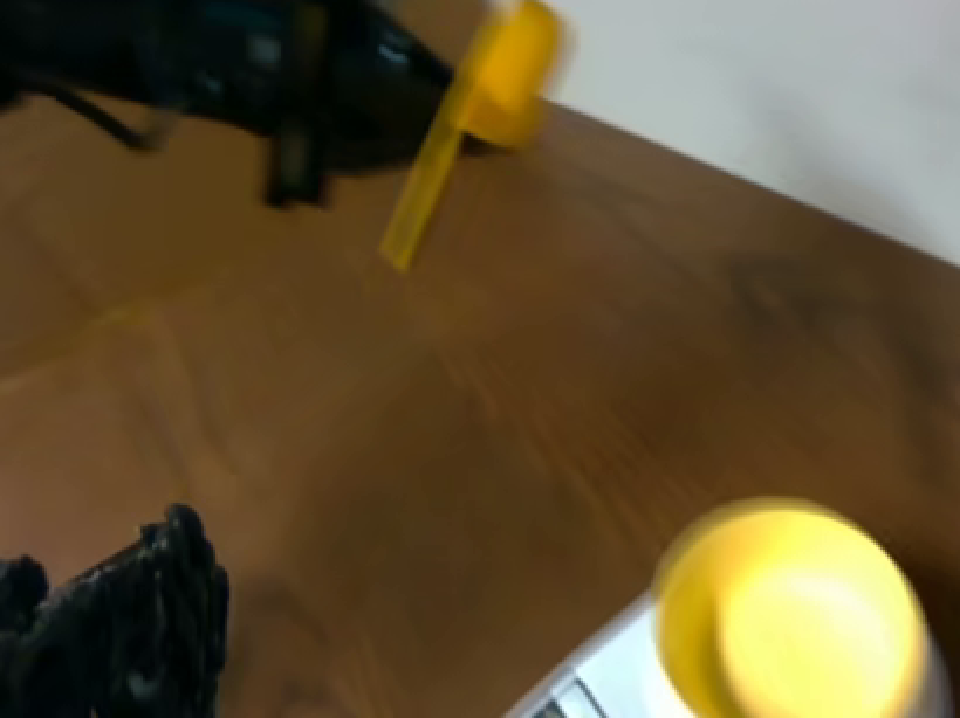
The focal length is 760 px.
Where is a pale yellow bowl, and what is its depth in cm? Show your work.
Location: (792, 620)
Edges: (656, 608), (919, 608)
Span in the image = 919 - 656 = 263 px
True span ≈ 11.9 cm
Distance from the camera = focal length × true span / span in the image = 760 × 11.9 / 263 = 34.4 cm
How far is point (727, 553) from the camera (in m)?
0.392
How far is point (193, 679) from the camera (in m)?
0.093
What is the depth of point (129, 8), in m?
0.275
